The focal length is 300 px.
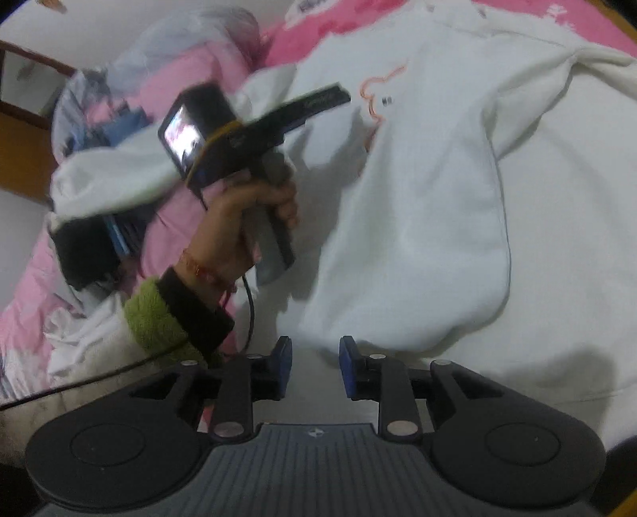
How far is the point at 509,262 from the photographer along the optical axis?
0.17m

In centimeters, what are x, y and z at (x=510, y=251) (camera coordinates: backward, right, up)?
(-17.1, 13.1, 1.5)

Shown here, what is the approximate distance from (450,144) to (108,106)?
640 millimetres

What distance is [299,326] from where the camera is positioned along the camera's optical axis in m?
0.28

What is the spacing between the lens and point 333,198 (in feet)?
0.97

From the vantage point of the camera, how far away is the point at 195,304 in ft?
0.80

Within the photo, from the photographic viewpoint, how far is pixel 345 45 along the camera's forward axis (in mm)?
354

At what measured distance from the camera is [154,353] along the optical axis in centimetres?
23.1

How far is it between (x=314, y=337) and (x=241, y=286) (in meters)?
0.13

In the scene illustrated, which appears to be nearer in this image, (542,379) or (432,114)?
(542,379)

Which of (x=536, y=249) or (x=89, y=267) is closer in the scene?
(x=536, y=249)

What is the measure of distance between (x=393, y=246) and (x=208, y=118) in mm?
178

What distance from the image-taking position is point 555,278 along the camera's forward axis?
5.72 inches

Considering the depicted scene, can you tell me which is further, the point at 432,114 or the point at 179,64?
the point at 179,64

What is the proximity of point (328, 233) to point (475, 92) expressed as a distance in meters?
0.20

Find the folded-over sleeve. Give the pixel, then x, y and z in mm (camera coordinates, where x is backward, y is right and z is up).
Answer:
(417, 246), at (-222, 78, 21)

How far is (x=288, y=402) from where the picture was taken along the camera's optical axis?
0.860 feet

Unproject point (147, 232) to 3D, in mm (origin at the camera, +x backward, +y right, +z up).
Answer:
(-383, -249, 61)
